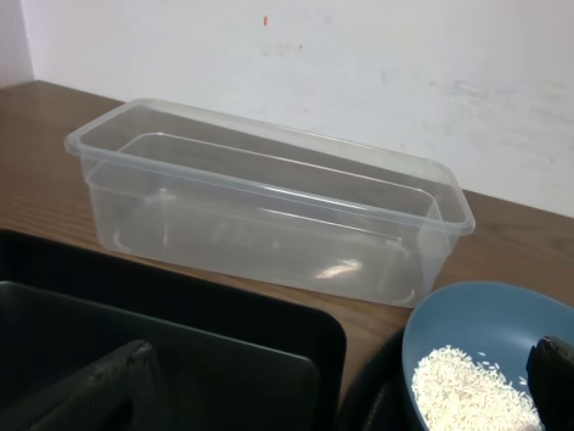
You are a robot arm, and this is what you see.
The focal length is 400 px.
### Would the gripper still be short of the dark blue bowl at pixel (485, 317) after advancing 10 inches in the direction it points?
No.

### How far must the fingertips go to be at the rice at pixel (472, 406) (inches)? Tell me briefly.
My estimate: 8.7 inches.

### Where does the dark blue bowl sit laterally compared with the fingertips (inches)? Tell me briefly.
Roughly 4.7 inches right.

